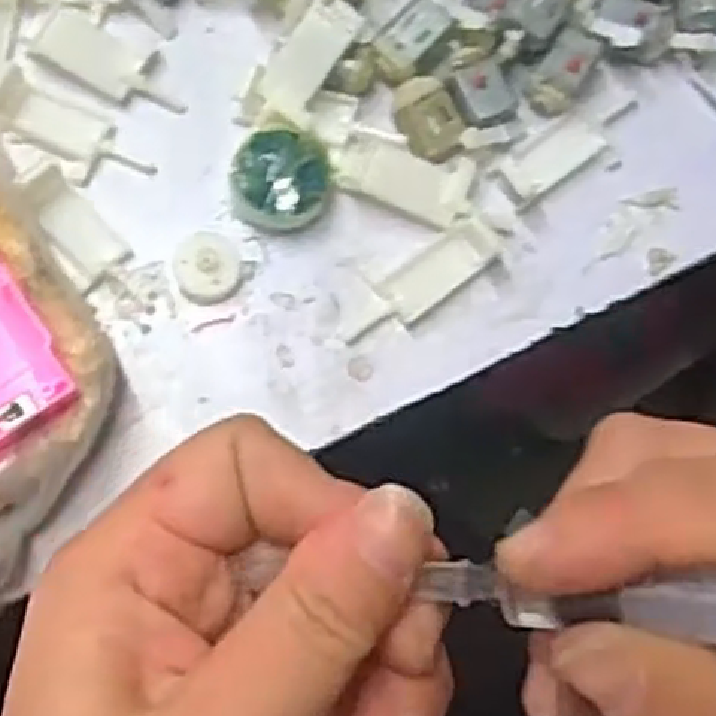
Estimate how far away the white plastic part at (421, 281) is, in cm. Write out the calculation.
Edge pixels: (340, 322), (499, 241)
True size ~ 5.9 cm
Size in pixels = sqrt((499 - 340)**2 + (322 - 241)**2) = 178 px
Focal length ~ 1110 px
Distance = focal length * true size / size in pixels = 1110 * 5.9 / 178 = 36.8 cm
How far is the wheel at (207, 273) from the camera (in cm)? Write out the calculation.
Edge pixels: (207, 231), (207, 306)
True size ~ 2.5 cm
Size in pixels = 306 - 231 = 75 px
Distance = focal length * true size / size in pixels = 1110 * 2.5 / 75 = 37.0 cm
